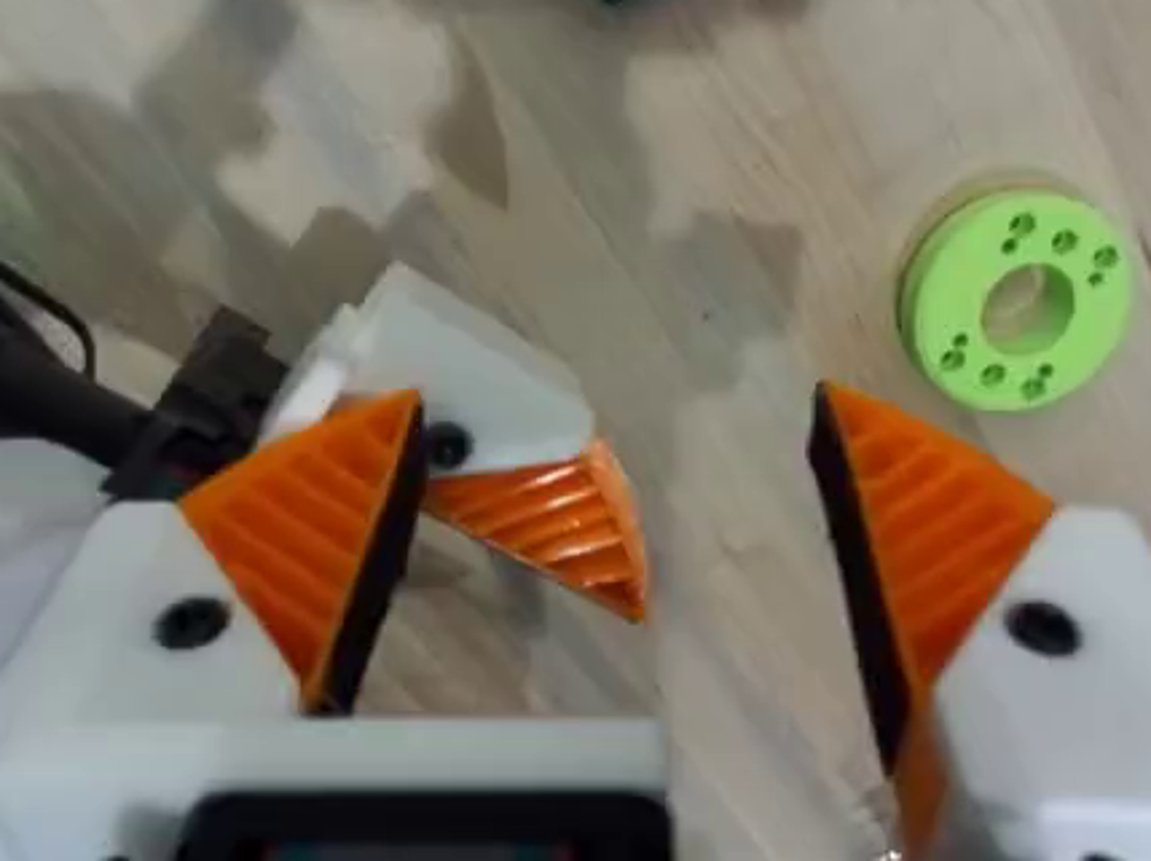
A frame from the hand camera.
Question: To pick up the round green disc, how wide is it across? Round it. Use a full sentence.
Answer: Side to side, the width of the round green disc is about 9 cm.

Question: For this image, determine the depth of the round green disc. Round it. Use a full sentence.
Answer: The depth of the round green disc is 40 cm.

